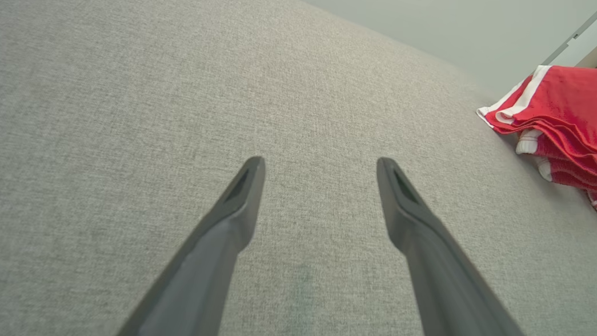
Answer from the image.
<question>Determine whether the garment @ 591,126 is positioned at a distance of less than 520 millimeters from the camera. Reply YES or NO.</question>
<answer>YES</answer>
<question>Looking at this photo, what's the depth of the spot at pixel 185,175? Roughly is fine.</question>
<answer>That's 149 millimeters.</answer>
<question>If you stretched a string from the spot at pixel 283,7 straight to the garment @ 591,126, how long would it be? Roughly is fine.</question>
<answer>Estimated: 354 millimeters.</answer>
